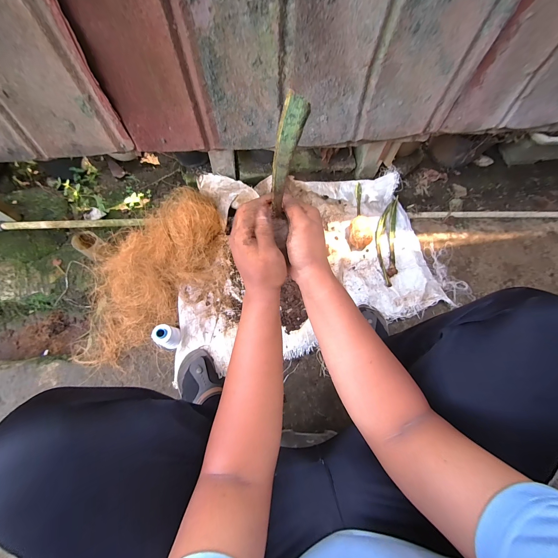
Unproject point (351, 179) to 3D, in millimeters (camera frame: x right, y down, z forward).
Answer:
(279, -380, 968)

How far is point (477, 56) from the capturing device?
0.533 m

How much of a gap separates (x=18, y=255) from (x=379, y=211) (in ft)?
3.881

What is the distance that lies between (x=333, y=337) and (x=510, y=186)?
1095mm

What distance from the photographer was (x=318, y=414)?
69.4 centimetres

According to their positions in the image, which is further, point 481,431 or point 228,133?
point 228,133

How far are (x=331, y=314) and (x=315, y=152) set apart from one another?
0.783m

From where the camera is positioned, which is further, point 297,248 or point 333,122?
point 333,122

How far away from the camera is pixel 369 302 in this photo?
2.635 feet

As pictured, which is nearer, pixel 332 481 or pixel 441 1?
pixel 332 481

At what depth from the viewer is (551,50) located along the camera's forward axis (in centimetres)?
54.6

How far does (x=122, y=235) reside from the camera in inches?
28.19

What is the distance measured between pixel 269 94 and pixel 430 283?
70.1 cm

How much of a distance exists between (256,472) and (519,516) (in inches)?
9.60

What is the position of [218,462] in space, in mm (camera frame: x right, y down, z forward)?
(-73, 219, 305)

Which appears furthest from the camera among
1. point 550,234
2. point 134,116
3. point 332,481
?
point 550,234

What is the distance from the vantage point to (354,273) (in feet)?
2.740

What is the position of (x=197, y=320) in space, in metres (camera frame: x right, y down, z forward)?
(-0.238, 0.122, 0.747)

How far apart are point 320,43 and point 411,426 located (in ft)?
2.212

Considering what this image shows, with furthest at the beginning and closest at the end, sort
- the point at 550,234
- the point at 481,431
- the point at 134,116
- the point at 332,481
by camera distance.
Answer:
1. the point at 550,234
2. the point at 134,116
3. the point at 332,481
4. the point at 481,431

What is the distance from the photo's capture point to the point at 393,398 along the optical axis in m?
0.324

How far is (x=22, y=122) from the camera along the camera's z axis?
0.554 m

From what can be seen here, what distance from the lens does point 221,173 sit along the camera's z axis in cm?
83.8
